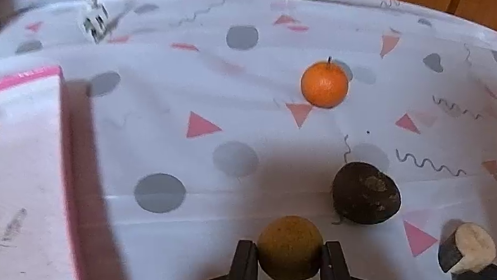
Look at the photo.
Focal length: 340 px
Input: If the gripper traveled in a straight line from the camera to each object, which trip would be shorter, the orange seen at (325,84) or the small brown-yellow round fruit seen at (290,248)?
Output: the small brown-yellow round fruit
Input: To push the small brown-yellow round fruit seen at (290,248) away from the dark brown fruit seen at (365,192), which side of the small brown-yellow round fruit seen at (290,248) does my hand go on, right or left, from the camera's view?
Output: right
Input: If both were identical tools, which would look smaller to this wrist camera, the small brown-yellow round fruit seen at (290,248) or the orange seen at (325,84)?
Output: the orange
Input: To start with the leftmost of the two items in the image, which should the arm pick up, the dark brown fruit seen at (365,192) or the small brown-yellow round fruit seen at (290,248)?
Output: the small brown-yellow round fruit
